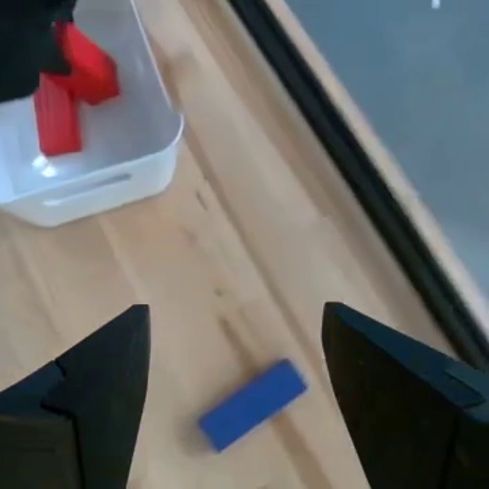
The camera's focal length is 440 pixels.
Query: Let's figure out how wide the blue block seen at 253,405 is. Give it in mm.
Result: Approximately 26 mm.
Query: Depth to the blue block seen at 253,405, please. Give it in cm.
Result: Estimated at 29.5 cm.
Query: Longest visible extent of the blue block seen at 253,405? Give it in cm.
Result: Approximately 7.3 cm.
